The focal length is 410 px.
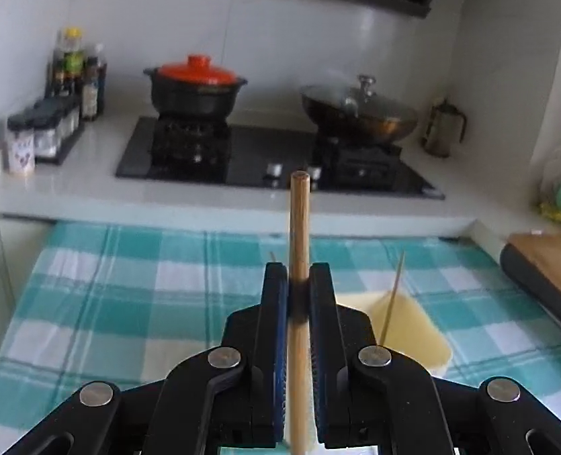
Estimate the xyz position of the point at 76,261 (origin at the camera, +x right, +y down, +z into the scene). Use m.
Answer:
(-0.319, 0.061, 0.596)

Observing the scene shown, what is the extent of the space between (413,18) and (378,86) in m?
0.259

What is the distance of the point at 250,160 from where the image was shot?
94.3 cm

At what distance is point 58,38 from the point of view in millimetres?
908

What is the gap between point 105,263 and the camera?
613mm

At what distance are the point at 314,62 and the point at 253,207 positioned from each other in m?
0.655

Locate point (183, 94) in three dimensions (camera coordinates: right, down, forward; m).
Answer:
(-0.211, -0.281, 0.839)

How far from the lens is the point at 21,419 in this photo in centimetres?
34.3

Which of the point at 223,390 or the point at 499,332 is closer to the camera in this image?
the point at 223,390

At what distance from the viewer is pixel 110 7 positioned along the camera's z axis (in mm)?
975

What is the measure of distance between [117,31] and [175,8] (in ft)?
0.587

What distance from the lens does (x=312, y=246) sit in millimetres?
760

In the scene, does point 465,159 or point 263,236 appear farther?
point 465,159

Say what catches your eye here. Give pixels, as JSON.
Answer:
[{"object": "wooden chopstick", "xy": [299, 330]}]

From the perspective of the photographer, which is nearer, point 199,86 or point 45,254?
point 45,254

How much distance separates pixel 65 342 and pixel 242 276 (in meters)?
0.296

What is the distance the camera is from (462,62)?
3.904 ft

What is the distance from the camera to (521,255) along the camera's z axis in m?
0.715
